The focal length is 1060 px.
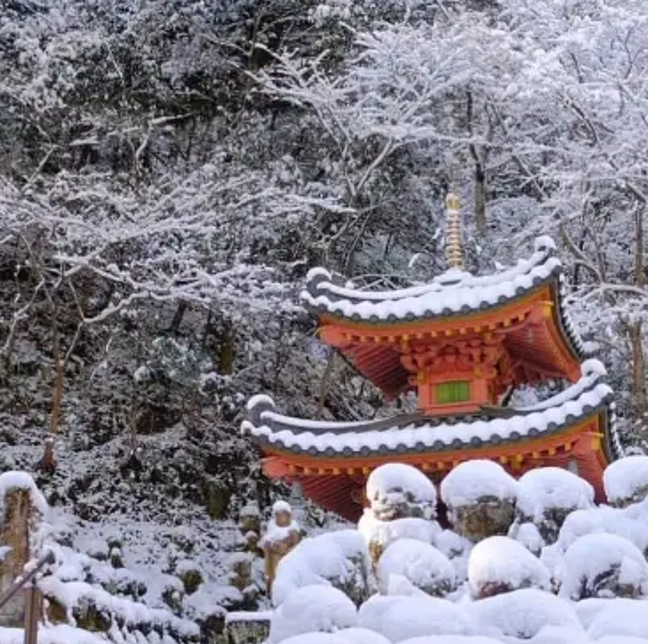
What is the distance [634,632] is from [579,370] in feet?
22.7

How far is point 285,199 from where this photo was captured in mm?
13610

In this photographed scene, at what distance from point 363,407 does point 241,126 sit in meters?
4.74

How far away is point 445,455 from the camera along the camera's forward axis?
8215 millimetres

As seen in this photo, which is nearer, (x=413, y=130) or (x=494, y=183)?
(x=413, y=130)

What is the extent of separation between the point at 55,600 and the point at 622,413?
10.3 metres

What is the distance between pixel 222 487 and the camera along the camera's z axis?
13943 millimetres

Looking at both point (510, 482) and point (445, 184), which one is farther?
point (445, 184)

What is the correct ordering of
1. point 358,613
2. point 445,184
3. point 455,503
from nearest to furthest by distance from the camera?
point 358,613 < point 455,503 < point 445,184

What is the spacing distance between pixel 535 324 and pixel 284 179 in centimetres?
603

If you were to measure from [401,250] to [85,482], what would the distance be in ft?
20.2

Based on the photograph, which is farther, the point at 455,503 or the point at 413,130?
the point at 413,130

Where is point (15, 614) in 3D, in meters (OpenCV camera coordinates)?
(-1.65, 1.56, 5.49)

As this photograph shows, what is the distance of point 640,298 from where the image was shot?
1353cm

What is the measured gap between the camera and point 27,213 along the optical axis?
12.1 m

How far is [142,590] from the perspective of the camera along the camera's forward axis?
11.3m

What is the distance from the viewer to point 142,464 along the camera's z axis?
13.6 m

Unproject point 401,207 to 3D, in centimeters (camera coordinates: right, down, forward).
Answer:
(113, -169, 1599)

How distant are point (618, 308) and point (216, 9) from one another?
6909mm

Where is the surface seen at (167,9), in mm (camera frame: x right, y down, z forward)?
(-2181, -4334, 14747)

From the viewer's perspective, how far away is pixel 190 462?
1396 centimetres

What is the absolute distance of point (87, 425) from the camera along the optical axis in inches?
550

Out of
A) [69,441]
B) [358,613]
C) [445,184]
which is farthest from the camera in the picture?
[445,184]
